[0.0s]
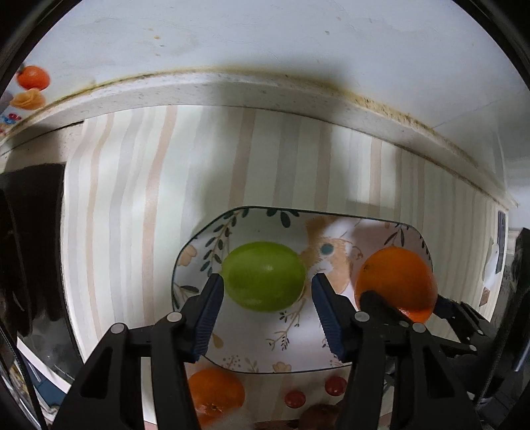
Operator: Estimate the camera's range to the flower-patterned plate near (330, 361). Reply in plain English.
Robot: 17.2 cm from the camera.
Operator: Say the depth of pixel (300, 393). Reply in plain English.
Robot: Close to 18.5 cm.
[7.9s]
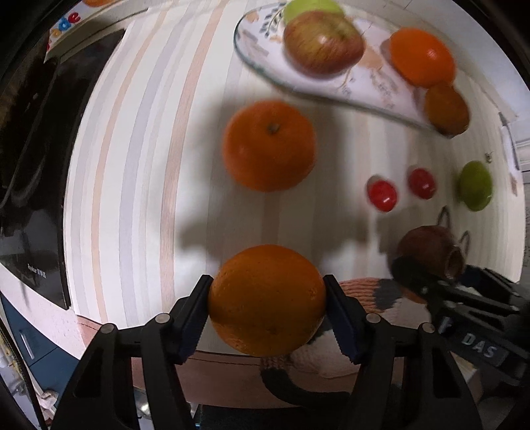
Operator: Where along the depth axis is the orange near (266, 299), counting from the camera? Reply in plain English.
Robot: Depth: 8.3 cm.
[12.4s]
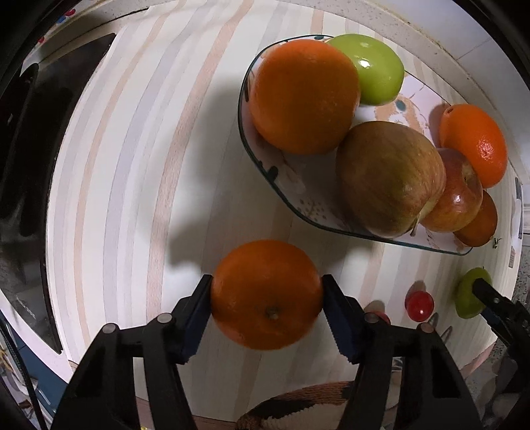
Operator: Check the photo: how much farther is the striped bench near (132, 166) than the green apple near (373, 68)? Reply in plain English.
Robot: The striped bench near (132, 166) is farther by 4.0 cm.
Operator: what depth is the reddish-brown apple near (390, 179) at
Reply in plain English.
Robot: I'd say 7.3 cm.
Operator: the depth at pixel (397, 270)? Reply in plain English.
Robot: The camera is 14.5 cm from pixel (397, 270).
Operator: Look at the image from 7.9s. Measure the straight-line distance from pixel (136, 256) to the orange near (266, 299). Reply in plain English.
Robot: Around 12.4 cm, point to point.
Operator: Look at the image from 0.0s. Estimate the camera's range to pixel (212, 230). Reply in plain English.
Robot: About 15.4 cm from the camera.
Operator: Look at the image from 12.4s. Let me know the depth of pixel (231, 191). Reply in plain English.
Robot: Close to 13.0 cm.
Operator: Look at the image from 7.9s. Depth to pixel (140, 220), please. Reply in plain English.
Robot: It's 14.2 cm away.
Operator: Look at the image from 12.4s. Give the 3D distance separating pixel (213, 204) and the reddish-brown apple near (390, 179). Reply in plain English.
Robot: About 10.4 cm.
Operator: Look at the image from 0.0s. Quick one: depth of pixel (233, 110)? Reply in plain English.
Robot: Maybe 17.7 cm.
